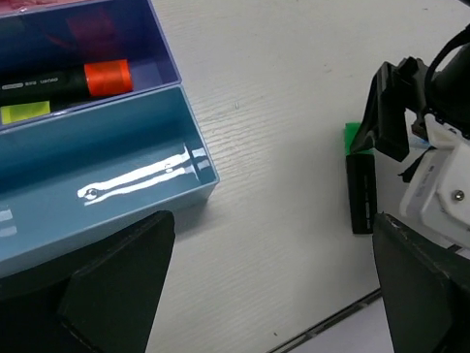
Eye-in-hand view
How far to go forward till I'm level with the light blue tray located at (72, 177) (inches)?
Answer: To be level with the light blue tray located at (72, 177), the gripper must still advance 4.0 inches.
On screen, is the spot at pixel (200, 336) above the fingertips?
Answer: No.
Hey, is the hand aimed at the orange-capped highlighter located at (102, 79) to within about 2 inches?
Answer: no
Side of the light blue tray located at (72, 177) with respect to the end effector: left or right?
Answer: In the photo, the light blue tray located at (72, 177) is found to the left of the gripper.
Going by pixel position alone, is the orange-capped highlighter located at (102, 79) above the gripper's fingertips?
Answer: Yes.
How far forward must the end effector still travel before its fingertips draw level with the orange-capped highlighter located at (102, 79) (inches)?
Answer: The forward distance from the fingertips along the gripper's pointing direction to the orange-capped highlighter located at (102, 79) is 6.5 inches.
